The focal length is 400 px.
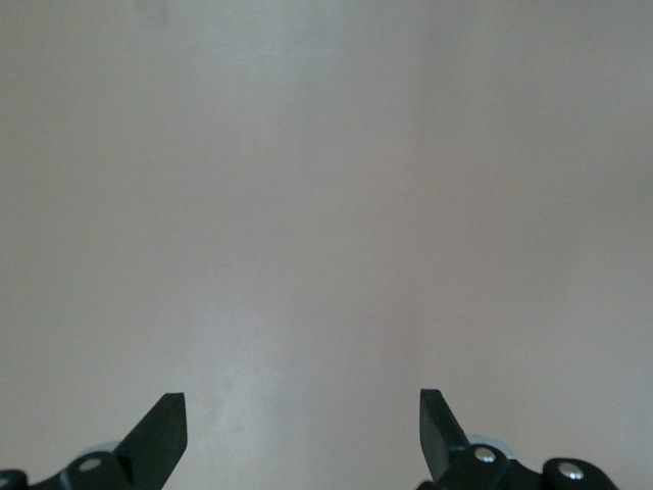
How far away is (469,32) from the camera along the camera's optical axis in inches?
14.35

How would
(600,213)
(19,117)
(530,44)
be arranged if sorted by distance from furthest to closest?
(600,213) > (530,44) > (19,117)

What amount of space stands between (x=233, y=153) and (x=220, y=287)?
127 mm

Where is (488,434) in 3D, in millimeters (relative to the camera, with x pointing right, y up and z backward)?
(174, -203, -431)

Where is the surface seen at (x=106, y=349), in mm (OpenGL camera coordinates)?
(-218, -98, -383)

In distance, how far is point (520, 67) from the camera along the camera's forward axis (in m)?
0.373

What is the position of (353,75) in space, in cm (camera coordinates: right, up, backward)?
(2.2, 16.0, -36.2)

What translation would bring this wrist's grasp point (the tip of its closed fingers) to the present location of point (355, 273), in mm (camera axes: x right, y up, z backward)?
(36, 39, -227)

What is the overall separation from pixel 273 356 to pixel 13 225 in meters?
0.269

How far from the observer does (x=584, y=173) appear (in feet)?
1.293

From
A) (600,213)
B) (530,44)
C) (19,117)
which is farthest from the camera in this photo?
(600,213)

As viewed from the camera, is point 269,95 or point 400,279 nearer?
point 269,95

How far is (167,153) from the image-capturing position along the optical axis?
0.359 meters

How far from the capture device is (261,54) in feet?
1.157

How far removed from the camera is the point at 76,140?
0.351m

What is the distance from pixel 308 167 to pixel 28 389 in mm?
348

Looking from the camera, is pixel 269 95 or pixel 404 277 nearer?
pixel 269 95

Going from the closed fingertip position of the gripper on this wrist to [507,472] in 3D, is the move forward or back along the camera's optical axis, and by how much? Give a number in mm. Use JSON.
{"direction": "back", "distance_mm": 66}

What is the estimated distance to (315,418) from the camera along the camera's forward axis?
1.353 ft

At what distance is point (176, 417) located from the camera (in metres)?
0.142

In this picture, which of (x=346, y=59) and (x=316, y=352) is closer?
(x=346, y=59)

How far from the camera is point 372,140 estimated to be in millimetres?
373

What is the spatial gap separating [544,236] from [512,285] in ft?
0.193

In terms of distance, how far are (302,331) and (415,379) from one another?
13.1 cm

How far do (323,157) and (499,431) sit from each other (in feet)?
1.149

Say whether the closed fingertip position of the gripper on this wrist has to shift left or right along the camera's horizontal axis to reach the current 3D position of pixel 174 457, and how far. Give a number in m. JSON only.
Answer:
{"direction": "left", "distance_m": 0.045}

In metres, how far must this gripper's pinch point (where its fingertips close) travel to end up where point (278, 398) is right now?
0.262
